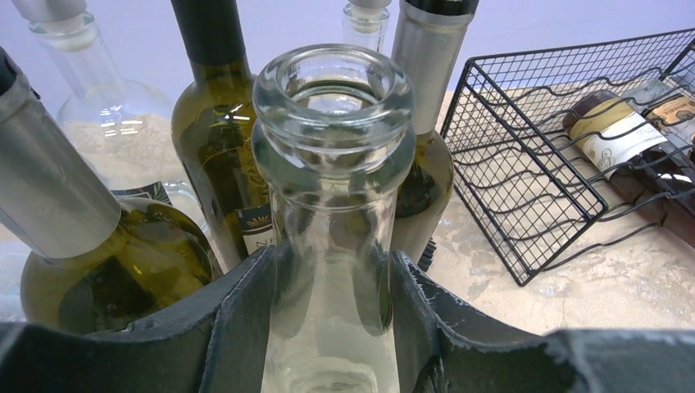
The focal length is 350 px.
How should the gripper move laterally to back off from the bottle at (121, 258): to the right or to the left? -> right
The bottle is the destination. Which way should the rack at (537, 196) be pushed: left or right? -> left
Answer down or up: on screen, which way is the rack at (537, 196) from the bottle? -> up
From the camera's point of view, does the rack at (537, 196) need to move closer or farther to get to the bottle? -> closer
